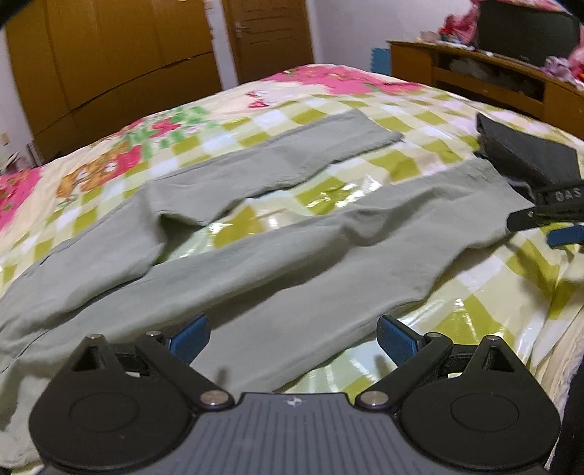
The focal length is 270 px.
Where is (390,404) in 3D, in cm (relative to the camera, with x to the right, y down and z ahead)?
(2.4, 3.7, 5.6)

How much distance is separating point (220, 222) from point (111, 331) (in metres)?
0.161

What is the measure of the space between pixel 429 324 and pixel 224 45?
2.908 meters

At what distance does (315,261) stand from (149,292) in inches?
5.79

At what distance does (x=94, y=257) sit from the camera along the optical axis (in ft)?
0.904

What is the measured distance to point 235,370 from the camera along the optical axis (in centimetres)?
16.3

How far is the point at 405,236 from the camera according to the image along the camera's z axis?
0.781 ft

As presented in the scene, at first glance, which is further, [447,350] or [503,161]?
[503,161]

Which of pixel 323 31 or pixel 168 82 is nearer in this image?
pixel 168 82

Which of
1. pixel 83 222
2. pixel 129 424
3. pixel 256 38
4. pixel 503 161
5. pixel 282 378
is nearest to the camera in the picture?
pixel 129 424

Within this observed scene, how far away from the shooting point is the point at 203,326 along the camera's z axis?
0.126 m

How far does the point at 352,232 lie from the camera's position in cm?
24.5

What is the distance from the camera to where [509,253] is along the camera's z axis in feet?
0.636

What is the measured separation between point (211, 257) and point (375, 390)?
0.197 m

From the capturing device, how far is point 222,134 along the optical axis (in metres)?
0.482

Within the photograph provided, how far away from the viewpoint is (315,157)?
35.4 centimetres

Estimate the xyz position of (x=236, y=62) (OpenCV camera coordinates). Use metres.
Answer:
(-0.573, -1.914, 2.208)

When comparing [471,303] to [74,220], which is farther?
[74,220]

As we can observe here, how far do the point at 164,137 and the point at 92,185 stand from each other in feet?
0.666

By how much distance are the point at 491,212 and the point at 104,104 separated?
2378 mm

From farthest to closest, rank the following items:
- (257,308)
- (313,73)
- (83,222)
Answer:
(313,73) → (83,222) → (257,308)

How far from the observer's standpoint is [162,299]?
7.95 inches

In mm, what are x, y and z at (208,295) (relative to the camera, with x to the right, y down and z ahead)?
(-63, 32, 194)
